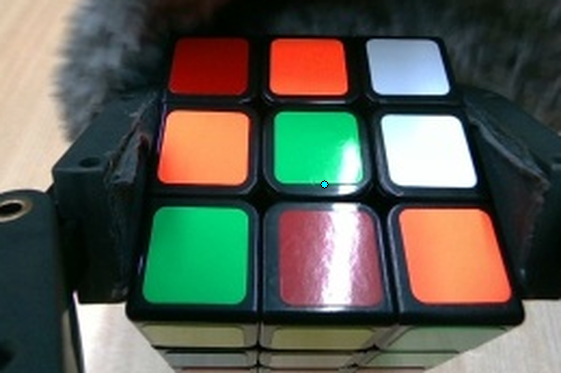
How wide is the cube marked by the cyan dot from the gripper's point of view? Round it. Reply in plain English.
It's about 2 cm across.
